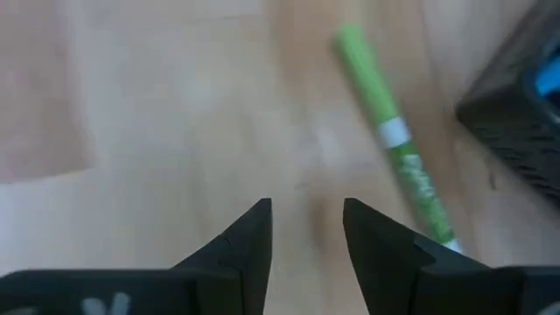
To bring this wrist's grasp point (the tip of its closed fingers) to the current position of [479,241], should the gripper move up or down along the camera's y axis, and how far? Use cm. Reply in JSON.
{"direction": "down", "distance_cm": 2.2}

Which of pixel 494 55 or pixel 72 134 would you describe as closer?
pixel 72 134

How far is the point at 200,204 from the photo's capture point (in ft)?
0.42

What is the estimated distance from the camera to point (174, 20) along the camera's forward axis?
13.1 centimetres

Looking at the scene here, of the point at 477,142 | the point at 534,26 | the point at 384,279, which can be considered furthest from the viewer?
the point at 477,142

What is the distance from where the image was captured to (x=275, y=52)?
13.5 cm

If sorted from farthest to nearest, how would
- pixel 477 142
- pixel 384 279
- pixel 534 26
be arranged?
pixel 477 142
pixel 534 26
pixel 384 279

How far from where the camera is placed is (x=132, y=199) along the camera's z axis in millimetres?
125

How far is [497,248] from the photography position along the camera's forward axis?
0.459 ft

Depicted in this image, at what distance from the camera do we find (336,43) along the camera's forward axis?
13.8 cm

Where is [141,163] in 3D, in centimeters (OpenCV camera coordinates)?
(-6.3, 0.1, 12.6)

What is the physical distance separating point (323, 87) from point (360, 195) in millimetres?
54

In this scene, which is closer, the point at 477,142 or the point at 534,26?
the point at 534,26

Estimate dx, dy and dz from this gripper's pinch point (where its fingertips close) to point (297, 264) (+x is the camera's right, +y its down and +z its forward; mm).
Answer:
(-3, 30, 21)

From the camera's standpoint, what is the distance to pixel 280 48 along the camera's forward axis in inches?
5.32

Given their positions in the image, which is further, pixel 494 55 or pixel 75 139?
pixel 494 55

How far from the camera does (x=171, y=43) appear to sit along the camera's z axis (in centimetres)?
13.0

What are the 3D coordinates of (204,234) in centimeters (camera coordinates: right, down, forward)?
(-3.5, 3.3, 12.7)

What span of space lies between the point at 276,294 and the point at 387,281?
0.07 metres

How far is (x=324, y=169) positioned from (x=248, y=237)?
2.71 inches

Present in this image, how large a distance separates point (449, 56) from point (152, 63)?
145 mm

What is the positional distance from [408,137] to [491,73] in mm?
48

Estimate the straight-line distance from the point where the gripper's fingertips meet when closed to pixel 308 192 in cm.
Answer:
2.4

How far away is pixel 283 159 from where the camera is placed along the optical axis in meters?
0.13

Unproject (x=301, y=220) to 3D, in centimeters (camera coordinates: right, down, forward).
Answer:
(0.9, 2.8, 13.1)

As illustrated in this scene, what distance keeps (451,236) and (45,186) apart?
0.18 m

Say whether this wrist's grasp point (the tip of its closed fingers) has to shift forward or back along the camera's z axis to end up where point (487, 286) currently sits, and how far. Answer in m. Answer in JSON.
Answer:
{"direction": "back", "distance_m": 0.068}
